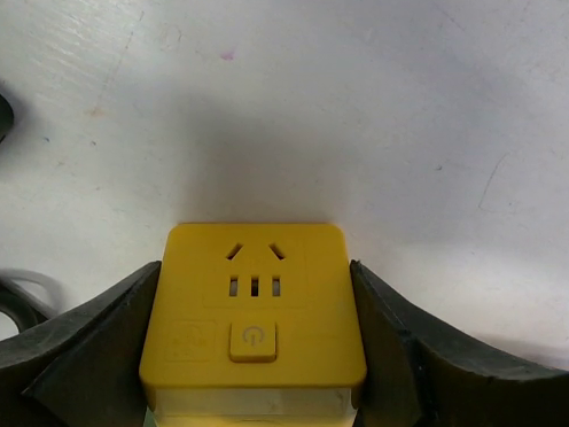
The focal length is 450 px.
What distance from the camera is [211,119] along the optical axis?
0.127 meters

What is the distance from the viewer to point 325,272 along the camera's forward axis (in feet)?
0.444

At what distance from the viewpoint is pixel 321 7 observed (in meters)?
0.108

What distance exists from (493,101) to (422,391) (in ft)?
0.290

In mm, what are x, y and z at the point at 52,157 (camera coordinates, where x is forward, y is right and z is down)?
(133, -70, -17)

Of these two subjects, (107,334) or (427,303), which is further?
(427,303)

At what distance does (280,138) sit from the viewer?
0.132 meters

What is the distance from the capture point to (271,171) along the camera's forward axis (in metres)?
0.140

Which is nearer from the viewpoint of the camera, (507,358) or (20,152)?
(507,358)

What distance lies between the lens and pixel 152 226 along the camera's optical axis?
0.154m

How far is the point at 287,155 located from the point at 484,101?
57 millimetres

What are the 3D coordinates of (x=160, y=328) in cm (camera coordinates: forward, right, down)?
(11.7, -3.3, 3.0)

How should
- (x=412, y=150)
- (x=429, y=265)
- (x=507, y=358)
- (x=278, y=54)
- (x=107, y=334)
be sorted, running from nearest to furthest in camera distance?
(x=507, y=358) → (x=107, y=334) → (x=278, y=54) → (x=412, y=150) → (x=429, y=265)

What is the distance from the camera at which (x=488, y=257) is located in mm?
170

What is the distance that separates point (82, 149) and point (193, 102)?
0.125 ft

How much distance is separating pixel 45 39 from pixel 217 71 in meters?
0.043

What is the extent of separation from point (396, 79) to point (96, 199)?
0.325 ft

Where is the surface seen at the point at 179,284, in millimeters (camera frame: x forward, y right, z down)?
(130, -30, 20)

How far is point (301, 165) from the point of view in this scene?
13.9 centimetres

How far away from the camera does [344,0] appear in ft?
0.351

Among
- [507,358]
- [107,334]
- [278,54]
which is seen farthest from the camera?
[278,54]

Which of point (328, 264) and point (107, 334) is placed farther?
point (328, 264)

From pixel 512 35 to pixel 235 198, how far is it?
8.9 cm
